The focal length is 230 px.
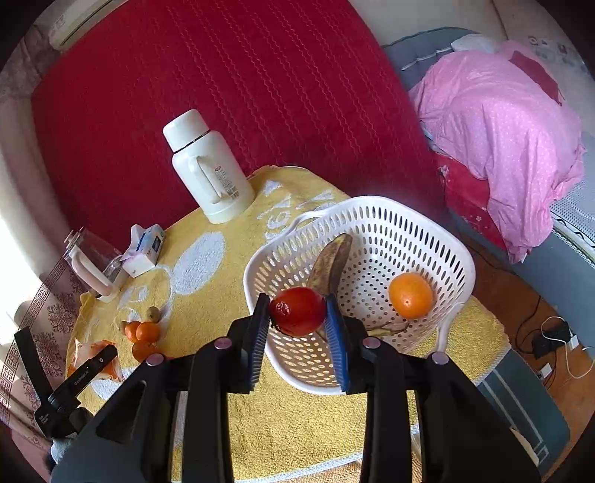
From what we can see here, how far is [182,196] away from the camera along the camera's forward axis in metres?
0.818

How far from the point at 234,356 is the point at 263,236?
302mm

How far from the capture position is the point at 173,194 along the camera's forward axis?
2.652 ft

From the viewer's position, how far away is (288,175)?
518mm

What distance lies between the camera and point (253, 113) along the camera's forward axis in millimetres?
766

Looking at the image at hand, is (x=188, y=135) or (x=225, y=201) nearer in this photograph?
(x=188, y=135)

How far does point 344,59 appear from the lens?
725mm

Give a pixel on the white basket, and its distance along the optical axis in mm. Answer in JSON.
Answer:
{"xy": [427, 226], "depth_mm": 172}

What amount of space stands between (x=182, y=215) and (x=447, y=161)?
124.8 centimetres

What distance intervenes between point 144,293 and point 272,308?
398 mm

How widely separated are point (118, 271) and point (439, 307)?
0.649 m

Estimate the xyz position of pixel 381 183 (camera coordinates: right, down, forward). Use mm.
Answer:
(377, -261, 917)

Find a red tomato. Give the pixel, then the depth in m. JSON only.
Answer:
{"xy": [297, 310], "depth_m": 0.115}

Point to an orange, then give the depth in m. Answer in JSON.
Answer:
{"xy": [411, 295], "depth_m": 0.170}

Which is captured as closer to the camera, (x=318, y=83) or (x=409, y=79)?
(x=318, y=83)

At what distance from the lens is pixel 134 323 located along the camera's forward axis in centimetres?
29.5

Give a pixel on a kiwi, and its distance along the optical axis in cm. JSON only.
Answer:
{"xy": [153, 314], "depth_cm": 31.1}

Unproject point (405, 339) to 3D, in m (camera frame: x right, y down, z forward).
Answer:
(0.091, 0.079, 0.161)

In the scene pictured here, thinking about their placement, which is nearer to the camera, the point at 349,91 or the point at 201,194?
the point at 201,194

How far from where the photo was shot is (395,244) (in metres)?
0.219

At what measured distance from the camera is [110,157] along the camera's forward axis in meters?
0.684
